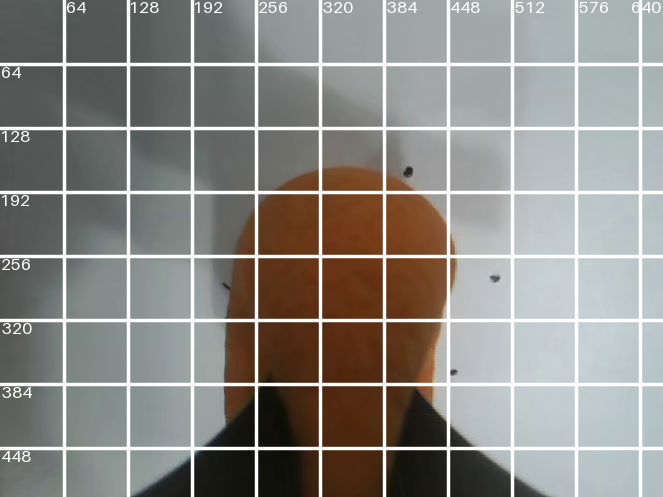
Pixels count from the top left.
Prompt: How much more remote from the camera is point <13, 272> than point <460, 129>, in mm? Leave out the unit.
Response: 38

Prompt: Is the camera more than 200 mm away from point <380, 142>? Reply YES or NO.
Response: YES

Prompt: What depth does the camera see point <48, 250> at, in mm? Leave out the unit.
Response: 277

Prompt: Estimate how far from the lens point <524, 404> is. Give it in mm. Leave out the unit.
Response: 264

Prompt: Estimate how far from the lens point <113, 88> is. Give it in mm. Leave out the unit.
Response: 257

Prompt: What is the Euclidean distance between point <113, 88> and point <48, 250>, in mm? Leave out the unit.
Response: 91

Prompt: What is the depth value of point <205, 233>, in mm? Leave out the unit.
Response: 266

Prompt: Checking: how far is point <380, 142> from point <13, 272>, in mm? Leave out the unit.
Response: 203

